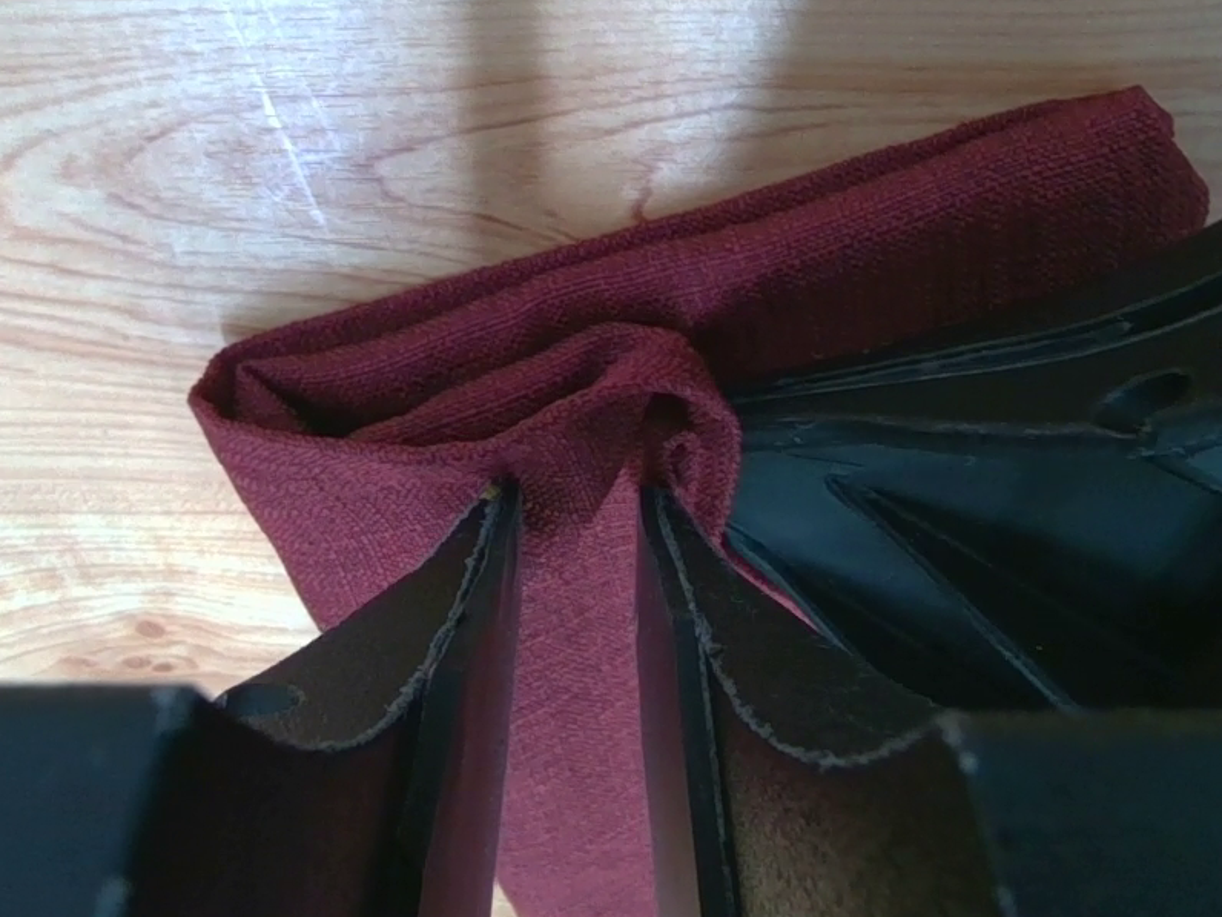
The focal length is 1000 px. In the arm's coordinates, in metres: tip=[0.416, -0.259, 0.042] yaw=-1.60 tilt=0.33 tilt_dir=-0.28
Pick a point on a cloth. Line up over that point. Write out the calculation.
Cloth: pixel (541, 370)
Going straight down, the gripper lands at: (579, 507)
Offset right in the image ~ -0.005 m
Offset up in the image ~ 0.019 m
Image right, in the arm's axes = (cos(yaw), sin(yaw)) = (cos(-1.60), sin(-1.60)) = (-0.029, -1.000)
Image up, in the arm's axes = (-sin(yaw), cos(yaw)) = (1.000, -0.029)
Move = offset right * image right + offset up * image up = -0.005 * (-0.029, -1.000) + 0.019 * (1.000, -0.029) = (0.019, 0.004) m
Target = tip + move = (0.416, -0.259) + (0.019, 0.004) = (0.435, -0.255) m
Length of the move = sqrt(0.019**2 + 0.004**2) = 0.019 m
Lined up before the move (within 0.02 m)? 0.019 < 0.02, so yes
